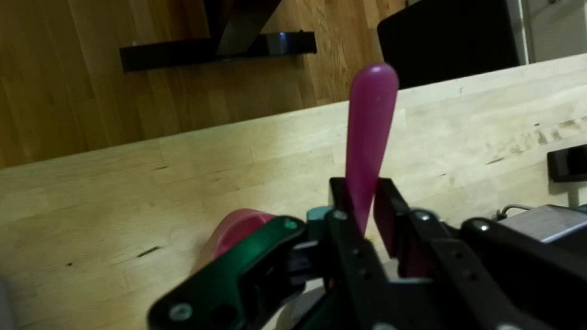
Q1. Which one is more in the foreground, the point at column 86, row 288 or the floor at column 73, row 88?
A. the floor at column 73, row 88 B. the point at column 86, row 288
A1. B. the point at column 86, row 288

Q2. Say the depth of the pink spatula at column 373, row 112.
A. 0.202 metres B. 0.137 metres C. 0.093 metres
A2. B. 0.137 metres

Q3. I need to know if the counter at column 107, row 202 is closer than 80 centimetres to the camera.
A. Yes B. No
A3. A. Yes

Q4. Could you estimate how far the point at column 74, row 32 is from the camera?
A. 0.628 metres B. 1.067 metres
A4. B. 1.067 metres

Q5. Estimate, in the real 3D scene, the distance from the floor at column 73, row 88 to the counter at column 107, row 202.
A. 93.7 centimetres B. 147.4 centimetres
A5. A. 93.7 centimetres

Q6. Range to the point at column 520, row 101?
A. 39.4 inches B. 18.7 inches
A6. B. 18.7 inches

